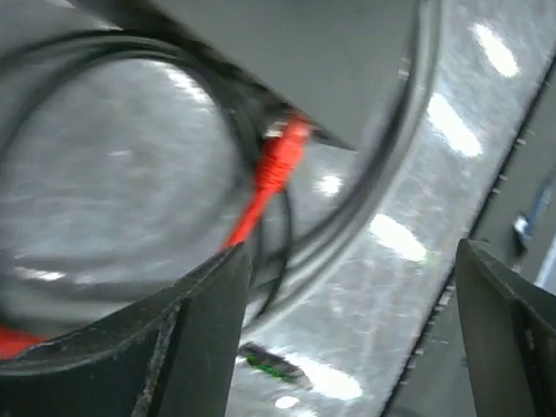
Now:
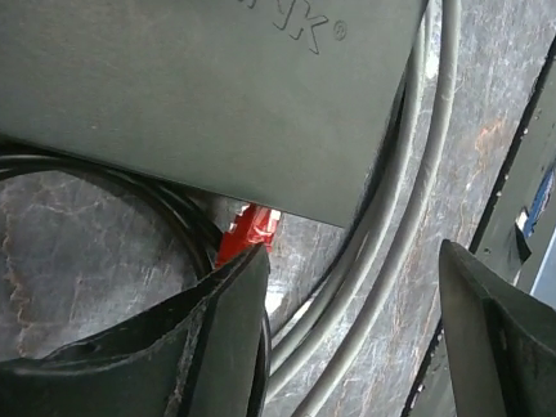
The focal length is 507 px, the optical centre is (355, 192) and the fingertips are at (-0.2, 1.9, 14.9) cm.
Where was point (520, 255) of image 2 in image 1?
[517, 251]
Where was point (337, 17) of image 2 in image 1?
out of view
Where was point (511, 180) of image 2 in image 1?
[508, 183]
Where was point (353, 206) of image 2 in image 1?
[364, 152]
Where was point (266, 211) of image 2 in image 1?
[298, 128]
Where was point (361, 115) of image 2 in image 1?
[371, 68]
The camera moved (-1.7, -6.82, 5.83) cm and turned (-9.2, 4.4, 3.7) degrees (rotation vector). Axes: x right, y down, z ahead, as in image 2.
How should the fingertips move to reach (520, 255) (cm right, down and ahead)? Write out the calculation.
In image 1: (517, 251)
Lens distortion: small
Corrected for the turn = (517, 251) rotated by (9.2, -4.4, -3.7) degrees = (475, 160)
Disparity in y = 160 - 255 = -95 px
Pixels from centre = 160 - 192 = -32 px
Depth = (focal length * move down - pixels from centre * move ahead) / disparity = (507 * (-6.82) - (-32) * 5.83) / (-95) = (-3457.74 - (-186.56)) / (-95) = -3271.18 / (-95) = 34.4 cm
Right of the camera = (x - centre x) * depth / focal length = (520 - 355) * 34.4 / 507 = 11.2 cm
Down from the camera = (y - centre y) * depth / focal length = (255 - 192) * 34.4 / 507 = 4.3 cm
Offset = (right, down, depth) - fingertips = (11.2, 4.3, 34.4) - (-0.2, 1.9, 14.9) = (11.4, 2.4, 19.5) cm
Between the fingers? no
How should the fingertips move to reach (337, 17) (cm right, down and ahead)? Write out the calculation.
In image 1: out of view, so can't triangulate
Estimated depth: about 14.0 cm
Right of the camera = (x - centre x) * depth / focal length = (337 - 355) * 14.0 / 507 = -0.5 cm
Down from the camera = (y - centre y) * depth / focal length = (17 - 192) * 14.0 / 507 = -4.8 cm
Offset = (right, down, depth) - fingertips = (-0.5, -4.8, 14.0) - (-0.2, 1.9, 14.9) = (-0.3, -6.7, -0.9) cm
Between the fingers? no
